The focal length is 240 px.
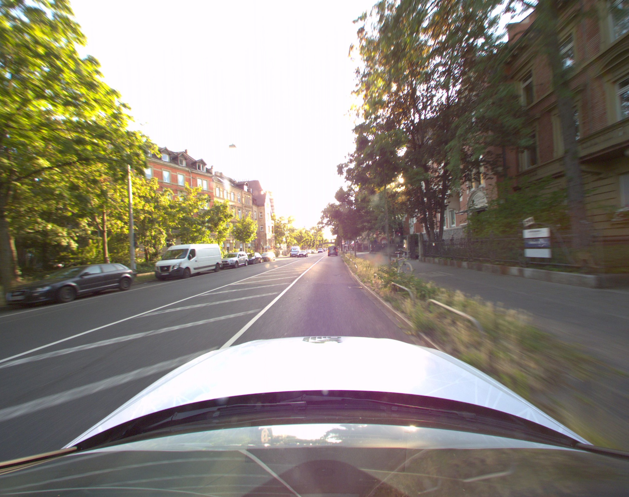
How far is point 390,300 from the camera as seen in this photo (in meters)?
6.16

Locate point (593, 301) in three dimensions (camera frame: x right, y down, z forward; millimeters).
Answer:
(5093, 1001, 4371)

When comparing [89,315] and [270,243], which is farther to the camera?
[270,243]

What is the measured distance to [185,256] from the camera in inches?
644

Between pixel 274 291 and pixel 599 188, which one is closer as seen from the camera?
pixel 274 291

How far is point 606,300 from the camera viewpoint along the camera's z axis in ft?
14.3

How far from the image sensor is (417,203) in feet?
48.4

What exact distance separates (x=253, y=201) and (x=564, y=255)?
59.7m

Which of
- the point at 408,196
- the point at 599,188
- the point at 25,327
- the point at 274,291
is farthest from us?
the point at 408,196

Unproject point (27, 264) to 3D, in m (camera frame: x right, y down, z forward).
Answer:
(-38.17, 2.27, 30.87)

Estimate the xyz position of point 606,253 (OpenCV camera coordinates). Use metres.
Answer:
(7.54, 0.17, 6.17)

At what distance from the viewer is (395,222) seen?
126 feet

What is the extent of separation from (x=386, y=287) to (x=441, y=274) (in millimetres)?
3988

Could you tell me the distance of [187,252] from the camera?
16596 millimetres

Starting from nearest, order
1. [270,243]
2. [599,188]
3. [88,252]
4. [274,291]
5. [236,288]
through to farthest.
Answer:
[274,291], [236,288], [599,188], [88,252], [270,243]

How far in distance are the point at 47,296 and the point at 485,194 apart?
76.4 ft

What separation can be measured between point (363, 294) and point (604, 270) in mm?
5993

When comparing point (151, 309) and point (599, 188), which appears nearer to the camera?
point (151, 309)

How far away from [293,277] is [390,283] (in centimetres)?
684

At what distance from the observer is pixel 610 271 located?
18.2 feet

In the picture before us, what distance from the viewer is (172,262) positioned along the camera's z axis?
15.6 m

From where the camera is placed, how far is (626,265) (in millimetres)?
5611

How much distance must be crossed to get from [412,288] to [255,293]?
17.1 ft
